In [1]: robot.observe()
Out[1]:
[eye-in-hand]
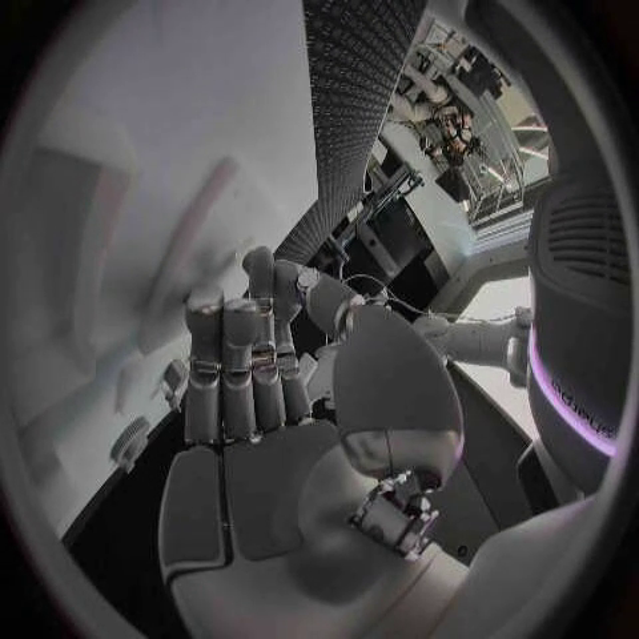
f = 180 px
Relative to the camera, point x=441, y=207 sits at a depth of 216 cm.
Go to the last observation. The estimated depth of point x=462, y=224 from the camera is 217 cm.
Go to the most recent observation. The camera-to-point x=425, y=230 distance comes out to 235 cm.
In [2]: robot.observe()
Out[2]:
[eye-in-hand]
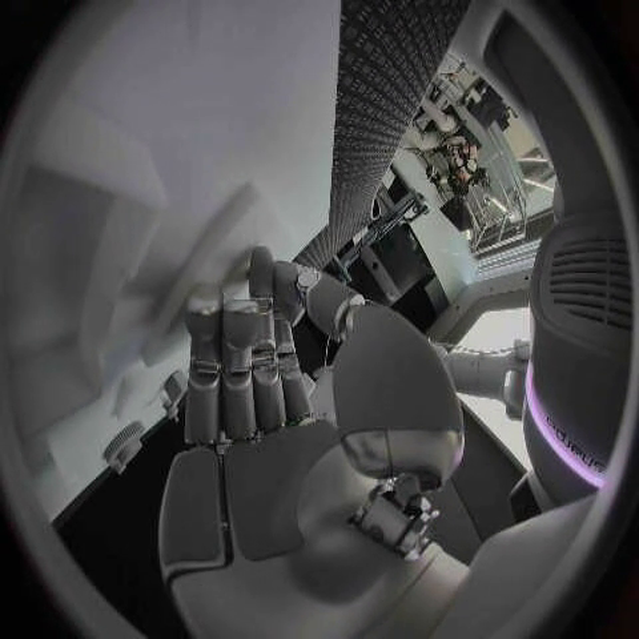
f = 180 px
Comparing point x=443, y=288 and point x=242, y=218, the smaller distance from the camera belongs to point x=242, y=218.
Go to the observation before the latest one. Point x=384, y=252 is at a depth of 97 cm.
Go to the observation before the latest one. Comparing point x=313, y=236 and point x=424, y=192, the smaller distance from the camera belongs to point x=313, y=236.
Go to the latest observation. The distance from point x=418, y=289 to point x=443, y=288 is 48 cm.
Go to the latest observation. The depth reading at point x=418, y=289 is 259 cm.
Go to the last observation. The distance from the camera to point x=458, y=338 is 203 cm.
